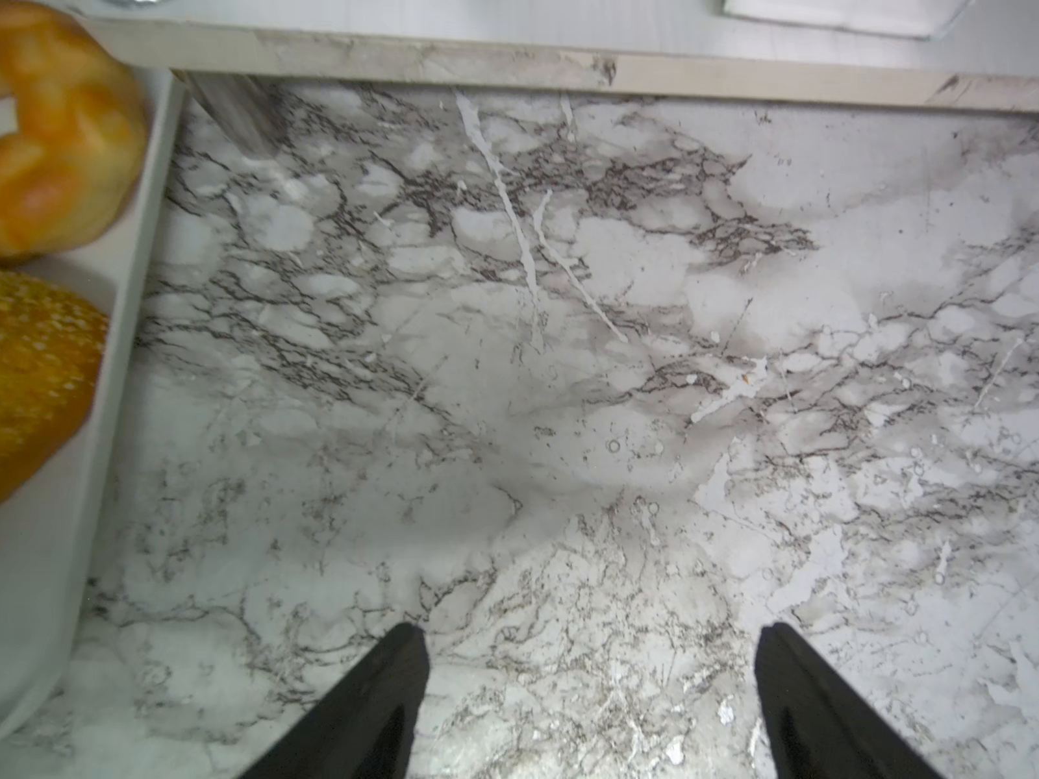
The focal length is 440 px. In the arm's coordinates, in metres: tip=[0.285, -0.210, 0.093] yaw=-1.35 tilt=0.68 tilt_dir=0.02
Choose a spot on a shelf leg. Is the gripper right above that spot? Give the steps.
Shelf leg: at (234, 98)
Going straight down, the gripper lands at: (550, 570)
Offset right in the picture ≈ -0.124 m
Offset up in the picture ≈ 0.168 m
Picture right, in the arm's axes = (cos(yaw), sin(yaw)) = (cos(-1.35), sin(-1.35)) = (0.219, -0.976)
Picture up, in the arm's axes = (-sin(yaw), cos(yaw)) = (0.976, 0.219)
Move = offset right × picture right + offset up × picture up = -0.124 × (0.219, -0.976) + 0.168 × (0.976, 0.219) = (0.137, 0.158) m
New position = tip + move = (0.285, -0.210) + (0.137, 0.158) = (0.422, -0.052) m
Length of the move = √(0.137² + 0.158²) = 0.209 m
Lined up (within 0.02 m)? 0.209 ≥ 0.02, so no
